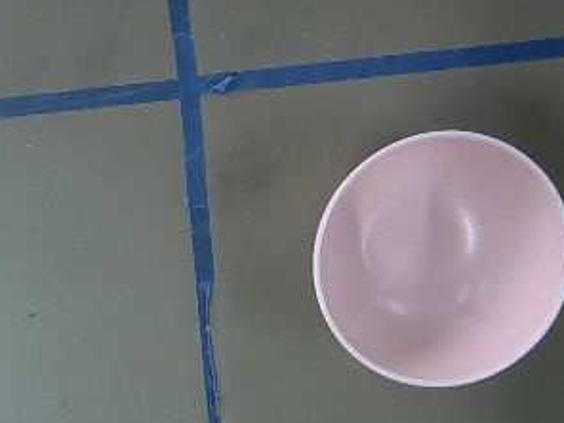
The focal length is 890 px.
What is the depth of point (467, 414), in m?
0.47
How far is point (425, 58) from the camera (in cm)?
44.0
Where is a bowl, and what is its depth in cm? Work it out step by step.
Pixel: (444, 242)
Edge pixels: (443, 132), (443, 385)
Span in pixels = 385 - 132 = 253 px
Real span ≈ 11.8 cm
Distance = focal length × real span / span in pixels = 890 × 11.8 / 253 = 41.5 cm
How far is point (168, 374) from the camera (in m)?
0.47
